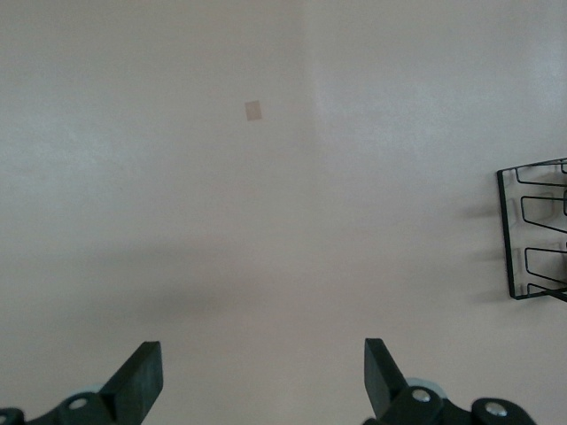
[request] Work out how far the spot at (103, 329) is from the camera's viewpoint. I need it in inches. Tell me briefly.
[reply] About 23.2 inches.
[request] How far would I have to move to get from the spot at (197, 410) to the spot at (292, 351) in a straight line? I need it in inches. Tell me briefly.
[reply] Somewhere around 8.0 inches.
[request] How far is the spot at (292, 351) from me, looking through this camera? I need it in inches. Tell me briefly.
[reply] About 23.5 inches.
